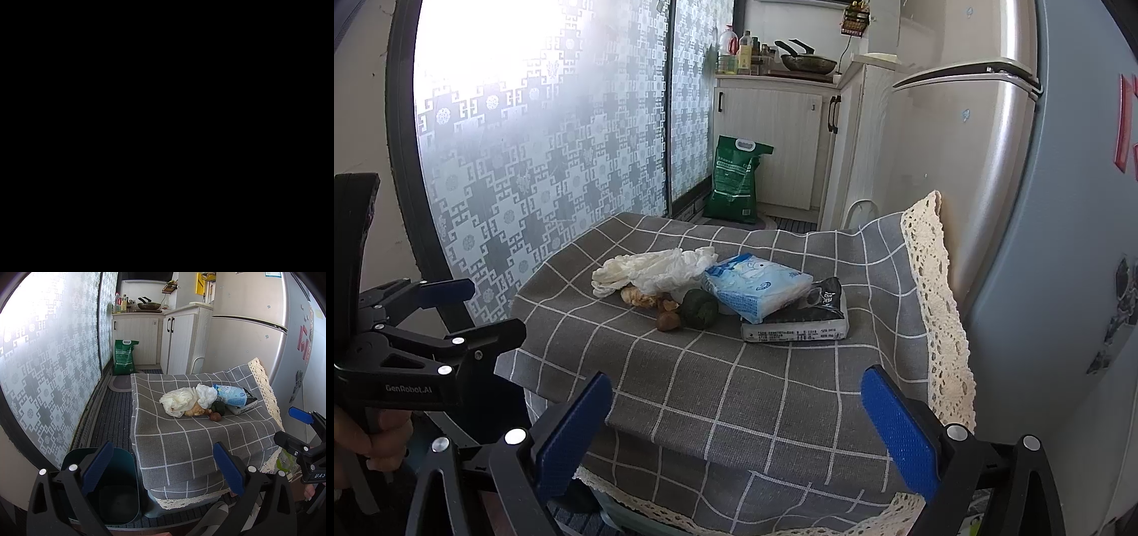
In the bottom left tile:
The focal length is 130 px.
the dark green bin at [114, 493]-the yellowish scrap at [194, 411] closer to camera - the yellowish scrap
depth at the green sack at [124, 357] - 127.0 centimeters
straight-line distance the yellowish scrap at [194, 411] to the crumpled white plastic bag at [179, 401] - 3.2 centimeters
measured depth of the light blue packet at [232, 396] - 21.8 centimeters
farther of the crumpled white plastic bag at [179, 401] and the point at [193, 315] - the point at [193, 315]
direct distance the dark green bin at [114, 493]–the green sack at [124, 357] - 127.3 centimeters
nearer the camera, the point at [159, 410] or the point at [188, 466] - the point at [188, 466]
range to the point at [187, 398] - 20.7 centimeters
